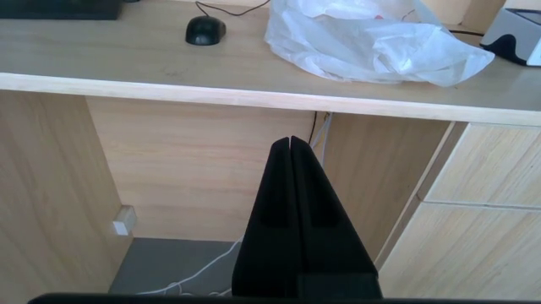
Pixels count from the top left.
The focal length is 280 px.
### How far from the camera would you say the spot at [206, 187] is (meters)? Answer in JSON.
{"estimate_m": 1.049}

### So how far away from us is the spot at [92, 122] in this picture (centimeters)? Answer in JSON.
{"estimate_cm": 86.6}

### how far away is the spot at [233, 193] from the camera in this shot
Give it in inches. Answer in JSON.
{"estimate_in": 42.1}

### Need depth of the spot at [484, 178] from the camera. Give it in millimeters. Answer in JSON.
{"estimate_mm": 353}

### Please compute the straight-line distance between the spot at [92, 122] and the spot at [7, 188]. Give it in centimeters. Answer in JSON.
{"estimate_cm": 33.6}

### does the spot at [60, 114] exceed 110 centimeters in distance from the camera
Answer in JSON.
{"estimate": false}

